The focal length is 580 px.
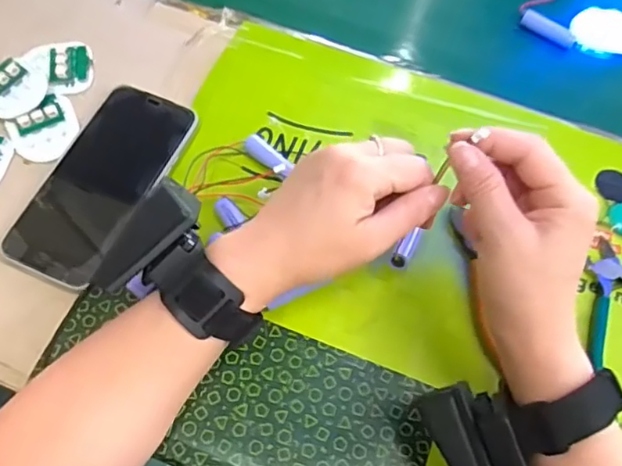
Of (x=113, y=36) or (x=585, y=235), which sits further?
(x=113, y=36)

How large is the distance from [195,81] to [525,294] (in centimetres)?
31.2

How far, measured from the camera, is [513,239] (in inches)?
11.37

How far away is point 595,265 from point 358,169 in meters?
0.208

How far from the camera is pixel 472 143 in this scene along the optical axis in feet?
1.004

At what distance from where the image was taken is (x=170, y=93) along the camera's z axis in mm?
462

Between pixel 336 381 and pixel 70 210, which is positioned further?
pixel 70 210

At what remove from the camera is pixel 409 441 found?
0.351 m

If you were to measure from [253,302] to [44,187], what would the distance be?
20.2 cm

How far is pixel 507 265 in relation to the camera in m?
0.288

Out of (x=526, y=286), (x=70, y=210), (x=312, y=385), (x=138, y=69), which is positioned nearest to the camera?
(x=526, y=286)

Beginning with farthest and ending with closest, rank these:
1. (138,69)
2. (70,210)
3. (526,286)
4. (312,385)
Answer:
(138,69), (70,210), (312,385), (526,286)

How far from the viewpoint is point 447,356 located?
1.243 ft

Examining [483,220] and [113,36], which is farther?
[113,36]

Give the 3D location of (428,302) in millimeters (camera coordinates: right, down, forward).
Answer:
(80, 48, 394)

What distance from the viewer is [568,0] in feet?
1.774

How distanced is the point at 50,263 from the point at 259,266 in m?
0.167

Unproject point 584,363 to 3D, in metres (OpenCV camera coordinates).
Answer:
(0.139, 0.066, 0.292)

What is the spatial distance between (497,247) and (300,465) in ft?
0.568

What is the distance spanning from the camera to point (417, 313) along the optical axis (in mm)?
392

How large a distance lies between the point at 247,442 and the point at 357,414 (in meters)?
0.070

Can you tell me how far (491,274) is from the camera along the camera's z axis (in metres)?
0.293

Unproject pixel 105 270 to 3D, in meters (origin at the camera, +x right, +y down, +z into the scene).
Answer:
(-0.119, 0.022, 0.331)
